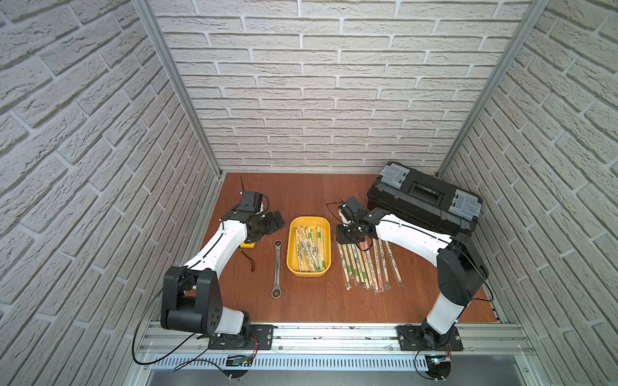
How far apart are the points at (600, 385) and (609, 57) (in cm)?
77.2
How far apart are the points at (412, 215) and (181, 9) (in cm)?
106.2
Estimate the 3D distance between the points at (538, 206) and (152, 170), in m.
1.226
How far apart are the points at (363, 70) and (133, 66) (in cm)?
74.4
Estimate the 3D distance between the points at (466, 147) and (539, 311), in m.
0.678
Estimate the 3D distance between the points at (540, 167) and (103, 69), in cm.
123.5
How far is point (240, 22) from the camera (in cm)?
75.2
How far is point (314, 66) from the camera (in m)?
0.860
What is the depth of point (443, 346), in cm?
69.7
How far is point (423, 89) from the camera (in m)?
0.933
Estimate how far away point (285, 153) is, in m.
1.183
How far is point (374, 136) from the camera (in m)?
1.110
